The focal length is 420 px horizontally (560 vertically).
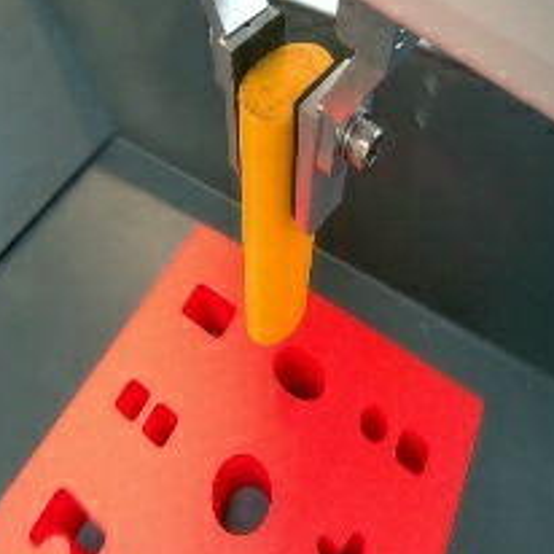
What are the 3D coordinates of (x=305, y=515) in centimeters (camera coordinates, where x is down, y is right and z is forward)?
(10.2, 1.6, 24.2)

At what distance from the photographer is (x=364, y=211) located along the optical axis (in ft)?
1.164

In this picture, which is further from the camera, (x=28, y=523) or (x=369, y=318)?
(x=369, y=318)

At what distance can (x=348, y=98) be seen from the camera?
10.9cm

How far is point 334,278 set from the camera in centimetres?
37.8

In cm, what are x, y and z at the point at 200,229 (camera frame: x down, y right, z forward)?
(-2.9, -6.3, 34.0)

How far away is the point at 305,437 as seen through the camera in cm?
26.2

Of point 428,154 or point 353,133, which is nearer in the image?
point 353,133

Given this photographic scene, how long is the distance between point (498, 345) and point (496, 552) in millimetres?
118

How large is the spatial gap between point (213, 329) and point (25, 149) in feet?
0.820

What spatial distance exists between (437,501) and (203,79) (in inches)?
12.28

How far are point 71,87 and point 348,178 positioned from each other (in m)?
0.312

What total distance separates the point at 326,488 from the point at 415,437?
0.062 m

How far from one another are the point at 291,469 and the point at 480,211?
19.2 cm

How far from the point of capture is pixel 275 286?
166 mm

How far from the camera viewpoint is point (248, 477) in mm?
279

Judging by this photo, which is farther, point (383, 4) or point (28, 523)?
point (28, 523)

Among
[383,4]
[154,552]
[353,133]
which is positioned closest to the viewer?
[383,4]

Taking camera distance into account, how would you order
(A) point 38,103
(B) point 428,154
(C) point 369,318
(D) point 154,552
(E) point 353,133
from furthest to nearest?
1. (A) point 38,103
2. (C) point 369,318
3. (B) point 428,154
4. (D) point 154,552
5. (E) point 353,133

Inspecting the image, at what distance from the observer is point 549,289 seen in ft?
0.998

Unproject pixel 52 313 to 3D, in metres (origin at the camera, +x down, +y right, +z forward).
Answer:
(0.024, -0.200, 0.365)

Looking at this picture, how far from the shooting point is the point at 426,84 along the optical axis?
0.292 metres

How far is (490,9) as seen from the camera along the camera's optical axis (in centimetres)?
6.3
